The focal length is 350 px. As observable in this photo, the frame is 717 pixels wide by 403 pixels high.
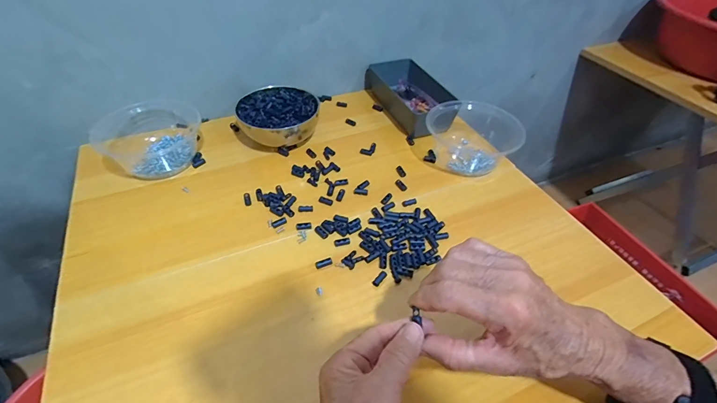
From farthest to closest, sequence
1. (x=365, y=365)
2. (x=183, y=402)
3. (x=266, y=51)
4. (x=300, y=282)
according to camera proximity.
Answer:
(x=266, y=51) > (x=300, y=282) > (x=183, y=402) > (x=365, y=365)

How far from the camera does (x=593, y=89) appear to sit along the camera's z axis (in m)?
1.041

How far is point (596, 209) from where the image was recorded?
881mm

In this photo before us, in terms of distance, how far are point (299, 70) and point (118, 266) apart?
1.314 feet

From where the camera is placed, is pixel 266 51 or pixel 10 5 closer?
pixel 10 5

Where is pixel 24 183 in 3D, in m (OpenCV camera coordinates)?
(-0.521, -0.028, 0.551)

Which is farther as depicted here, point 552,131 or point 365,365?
point 552,131

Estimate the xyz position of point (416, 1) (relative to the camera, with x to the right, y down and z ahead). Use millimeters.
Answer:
(103, -352, 622)

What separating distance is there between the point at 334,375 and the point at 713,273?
138.5 cm

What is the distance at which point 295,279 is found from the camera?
1.274ft

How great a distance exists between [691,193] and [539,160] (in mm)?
402

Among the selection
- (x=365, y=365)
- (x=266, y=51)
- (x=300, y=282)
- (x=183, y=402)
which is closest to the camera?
(x=365, y=365)

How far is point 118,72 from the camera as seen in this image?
49.8 centimetres

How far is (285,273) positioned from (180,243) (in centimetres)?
13.8

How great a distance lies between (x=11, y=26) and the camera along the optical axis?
422mm

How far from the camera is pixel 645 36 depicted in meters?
0.835

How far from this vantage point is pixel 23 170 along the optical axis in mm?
538

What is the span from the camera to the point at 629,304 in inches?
15.22

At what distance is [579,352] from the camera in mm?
247

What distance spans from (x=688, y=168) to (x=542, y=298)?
1019 mm

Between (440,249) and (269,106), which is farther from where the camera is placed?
(269,106)

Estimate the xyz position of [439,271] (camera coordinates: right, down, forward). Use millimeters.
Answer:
(62, 54, 273)

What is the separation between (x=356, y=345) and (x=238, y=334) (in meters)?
0.140
